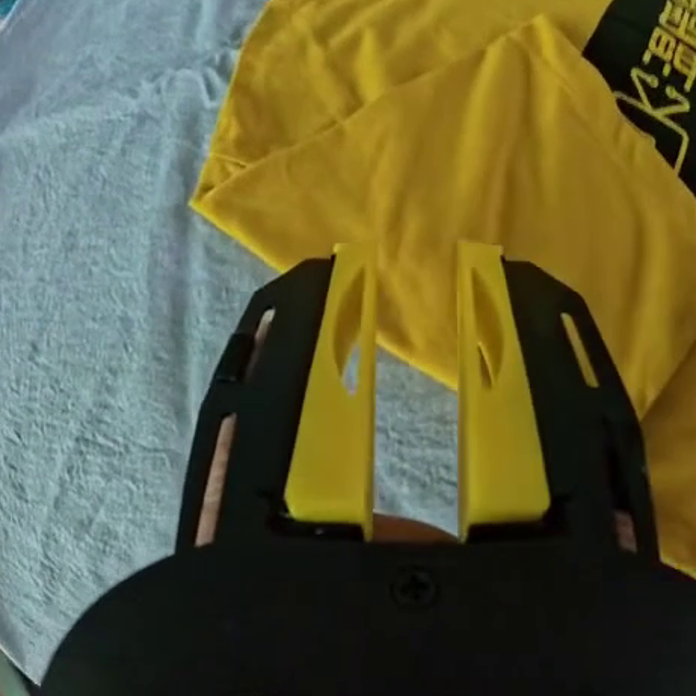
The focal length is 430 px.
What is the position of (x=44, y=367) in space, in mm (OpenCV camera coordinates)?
(-199, 22, 246)

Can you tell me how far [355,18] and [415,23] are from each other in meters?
0.042

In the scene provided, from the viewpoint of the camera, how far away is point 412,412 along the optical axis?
0.683 feet

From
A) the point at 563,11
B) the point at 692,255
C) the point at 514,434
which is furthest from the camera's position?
the point at 563,11

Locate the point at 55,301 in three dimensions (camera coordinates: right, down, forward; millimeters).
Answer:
(-196, -21, 250)

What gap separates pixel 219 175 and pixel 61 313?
5.50 inches

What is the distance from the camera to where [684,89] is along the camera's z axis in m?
0.189

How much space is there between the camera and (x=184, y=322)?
0.232 m

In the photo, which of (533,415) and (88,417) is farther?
(88,417)

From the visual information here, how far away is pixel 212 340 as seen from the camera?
22.9 cm

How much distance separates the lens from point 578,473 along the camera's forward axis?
2.60 inches

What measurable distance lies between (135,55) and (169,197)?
0.488 ft

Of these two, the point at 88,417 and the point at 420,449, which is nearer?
the point at 420,449

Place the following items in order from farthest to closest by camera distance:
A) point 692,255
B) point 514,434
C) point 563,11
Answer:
point 563,11, point 692,255, point 514,434

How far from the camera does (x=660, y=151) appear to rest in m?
0.192

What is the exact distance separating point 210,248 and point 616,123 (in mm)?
251

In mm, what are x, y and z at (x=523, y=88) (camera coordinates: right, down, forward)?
(101, -150, 204)

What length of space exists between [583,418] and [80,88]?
396mm

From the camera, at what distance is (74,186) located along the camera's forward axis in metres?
0.258

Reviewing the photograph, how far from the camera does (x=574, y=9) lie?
0.206m

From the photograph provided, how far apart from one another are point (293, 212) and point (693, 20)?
0.342m

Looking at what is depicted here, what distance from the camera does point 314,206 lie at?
217 mm

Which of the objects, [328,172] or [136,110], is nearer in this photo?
[328,172]
